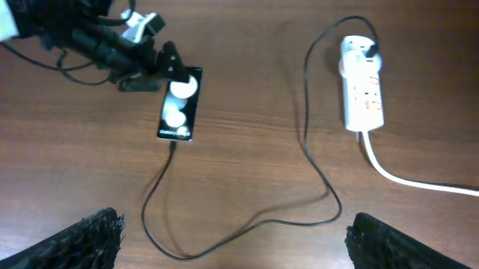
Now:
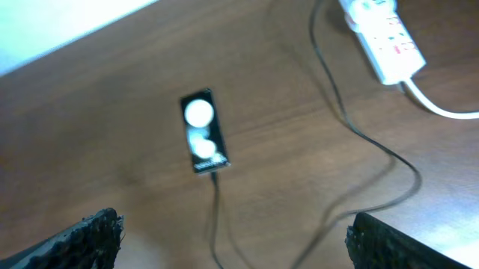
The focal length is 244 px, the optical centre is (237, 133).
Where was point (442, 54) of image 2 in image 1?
[399, 124]
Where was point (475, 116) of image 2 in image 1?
[401, 181]
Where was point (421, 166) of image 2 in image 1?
[346, 205]
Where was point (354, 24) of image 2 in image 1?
[343, 69]
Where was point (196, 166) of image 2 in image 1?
[161, 131]
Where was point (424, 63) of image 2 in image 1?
[383, 124]
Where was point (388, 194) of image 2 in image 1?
[311, 218]
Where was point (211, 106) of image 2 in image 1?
[197, 84]
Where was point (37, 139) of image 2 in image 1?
[15, 42]
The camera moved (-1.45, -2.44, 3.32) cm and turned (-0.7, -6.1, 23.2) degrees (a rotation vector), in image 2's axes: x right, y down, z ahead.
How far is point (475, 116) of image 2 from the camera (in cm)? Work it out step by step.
Same point in image 1: (401, 181)
Lens distortion: small
Corrected for the turn = (401, 181) rotated by (0.7, 6.1, -23.2) degrees = (447, 102)
Disparity in x = 447 − 475 = -28 px
Pixels from centre = 447 − 237 = 210 px
Depth = (focal length × move right − pixels from centre × move ahead) ÷ disparity = (244 × (-1.45) − 210 × 3.32) ÷ (-28) = (-353.8 − 697.2) ÷ (-28) = -1051 ÷ (-28) = 37.5 cm
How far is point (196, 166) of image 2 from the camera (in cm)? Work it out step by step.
Same point in image 1: (161, 131)
Lens distortion: small
Corrected for the turn = (161, 131) rotated by (0.7, 6.1, -23.2) degrees = (193, 152)
Disparity in y = 152 − 166 = -14 px
Pixels from centre = 152 − 133 = 19 px
Depth = (focal length × move down − pixels from centre × move ahead) ÷ disparity = (244 × (-2.44) − 19 × 3.32) ÷ (-14) = (-595.36 − 63.08) ÷ (-14) = -658.44 ÷ (-14) = 47.0 cm
